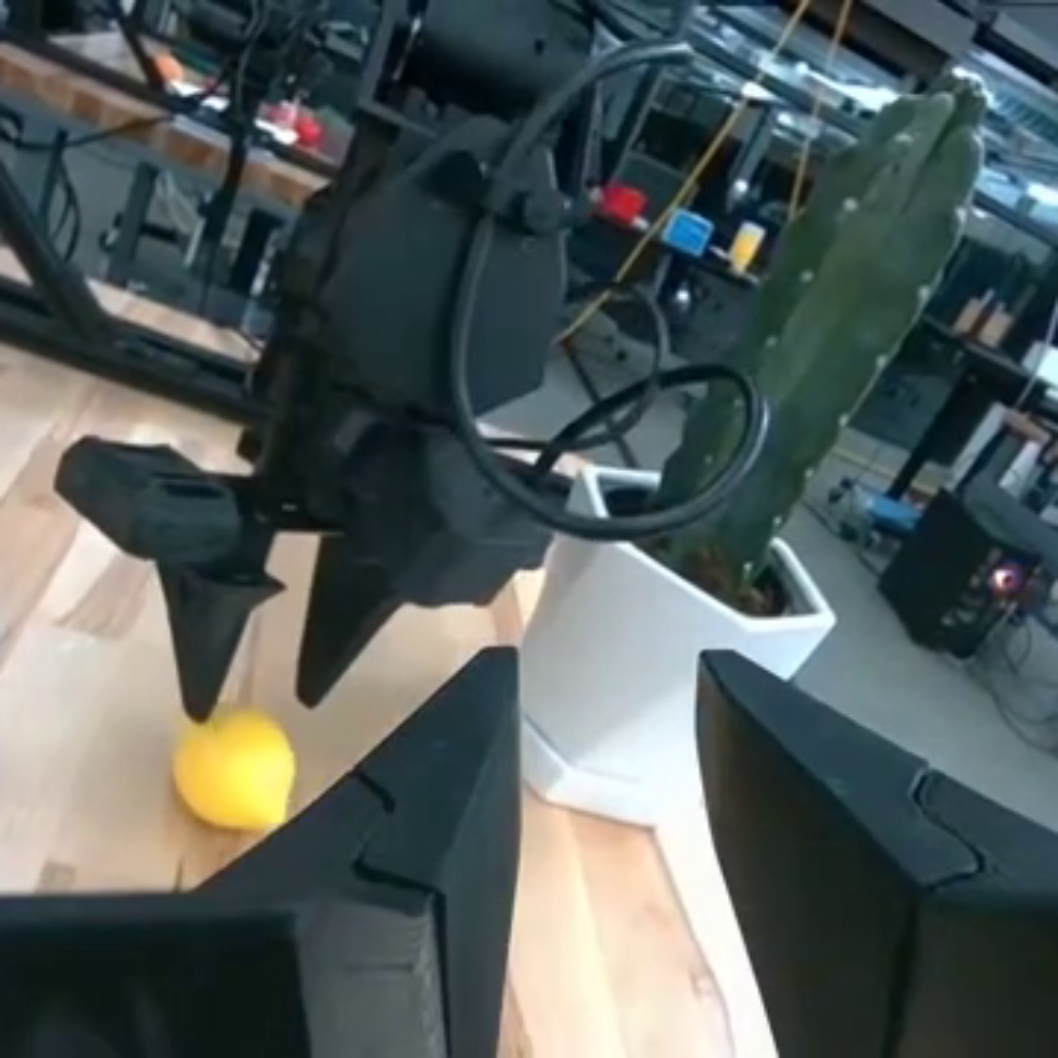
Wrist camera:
Input: Confirm or deny: the lemon is wider than 2 cm. (yes/no)
Output: Yes.
Input: From the camera, how far is the white pot (cm)?
Output: 44.8
